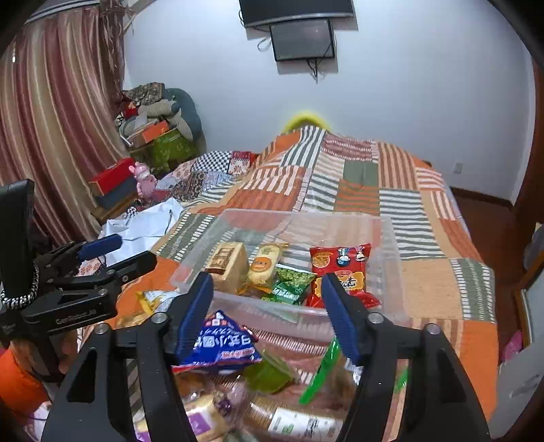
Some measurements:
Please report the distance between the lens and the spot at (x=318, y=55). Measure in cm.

96 cm.

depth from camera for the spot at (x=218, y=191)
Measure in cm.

61 cm.

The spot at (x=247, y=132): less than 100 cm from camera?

No.

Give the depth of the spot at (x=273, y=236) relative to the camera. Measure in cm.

34 cm.

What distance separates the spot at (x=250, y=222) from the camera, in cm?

34 cm.

